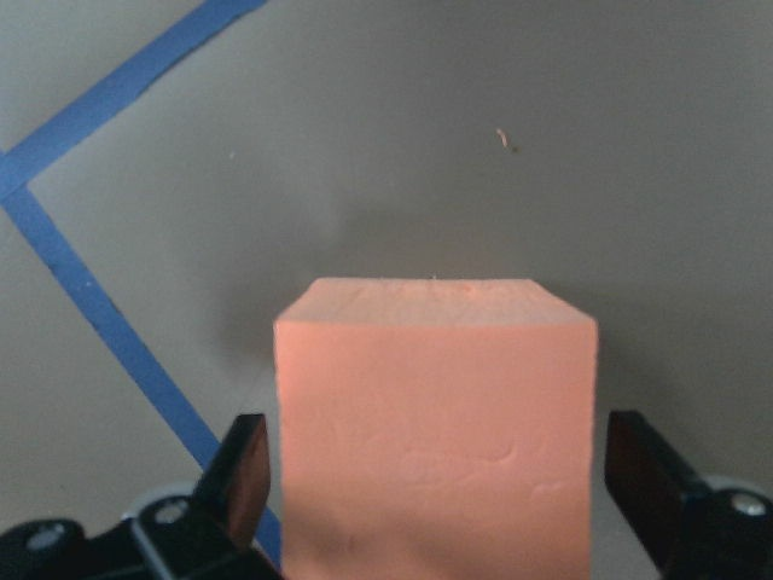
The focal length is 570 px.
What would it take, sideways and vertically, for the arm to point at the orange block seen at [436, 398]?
left: 0.3 cm, up: 2.8 cm
